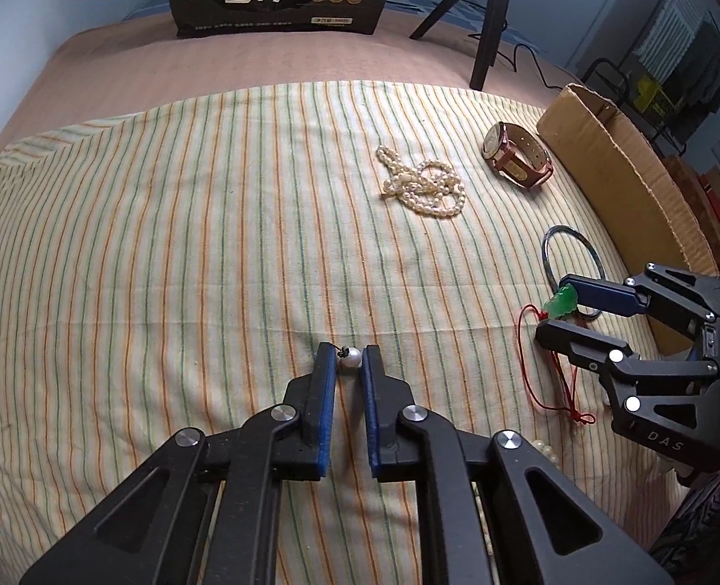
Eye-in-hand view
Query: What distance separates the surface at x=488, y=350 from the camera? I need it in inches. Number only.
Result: 5.3
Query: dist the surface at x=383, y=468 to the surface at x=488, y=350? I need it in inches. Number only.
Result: 3.5
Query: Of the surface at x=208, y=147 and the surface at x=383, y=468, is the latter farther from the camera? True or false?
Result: false
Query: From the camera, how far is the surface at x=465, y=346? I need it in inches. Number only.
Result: 5.3
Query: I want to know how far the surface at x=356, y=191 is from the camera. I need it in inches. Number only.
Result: 6.0
